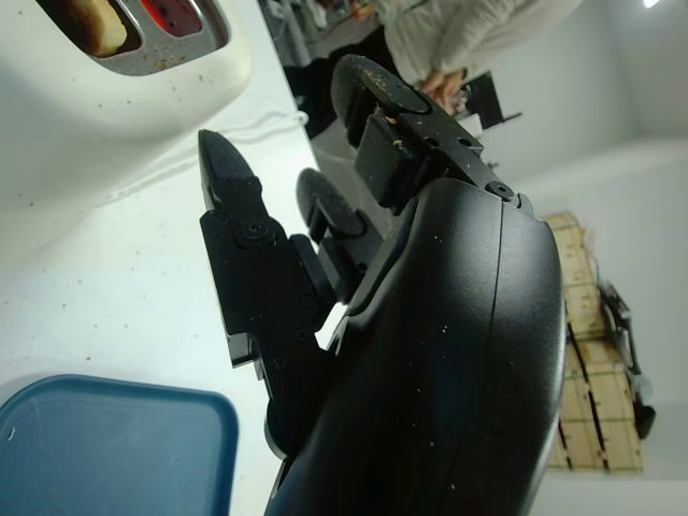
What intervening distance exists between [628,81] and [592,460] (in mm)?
2676

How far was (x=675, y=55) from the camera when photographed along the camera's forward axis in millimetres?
2050

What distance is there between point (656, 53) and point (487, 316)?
3.31m

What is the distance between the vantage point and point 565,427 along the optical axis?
2228 mm

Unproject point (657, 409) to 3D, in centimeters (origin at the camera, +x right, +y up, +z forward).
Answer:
(207.2, -99.6, 197.5)

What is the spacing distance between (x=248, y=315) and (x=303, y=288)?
0.01 m

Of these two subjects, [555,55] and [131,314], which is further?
[555,55]

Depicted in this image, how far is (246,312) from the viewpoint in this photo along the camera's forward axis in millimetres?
75

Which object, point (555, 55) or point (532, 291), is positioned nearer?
point (532, 291)

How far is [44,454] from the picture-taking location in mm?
167

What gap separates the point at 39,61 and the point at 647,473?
322.9cm

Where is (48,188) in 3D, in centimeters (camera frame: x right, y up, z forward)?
(-9.9, 2.2, 11.1)

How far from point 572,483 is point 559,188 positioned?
2.12 meters

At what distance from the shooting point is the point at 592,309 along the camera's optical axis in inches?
79.42

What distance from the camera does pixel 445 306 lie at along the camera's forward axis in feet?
0.20

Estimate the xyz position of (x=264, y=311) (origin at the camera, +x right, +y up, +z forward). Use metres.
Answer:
(-0.016, -0.014, 0.076)

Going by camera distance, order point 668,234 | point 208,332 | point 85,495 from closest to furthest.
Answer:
point 85,495 < point 208,332 < point 668,234

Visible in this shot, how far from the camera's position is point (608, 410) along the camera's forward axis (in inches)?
81.35

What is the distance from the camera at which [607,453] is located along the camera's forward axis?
2109 mm

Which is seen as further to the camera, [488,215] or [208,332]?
[208,332]

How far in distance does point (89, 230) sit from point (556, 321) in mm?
268

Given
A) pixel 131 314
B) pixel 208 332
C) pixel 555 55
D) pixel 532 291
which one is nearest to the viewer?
pixel 532 291

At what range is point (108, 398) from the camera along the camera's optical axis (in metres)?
0.20
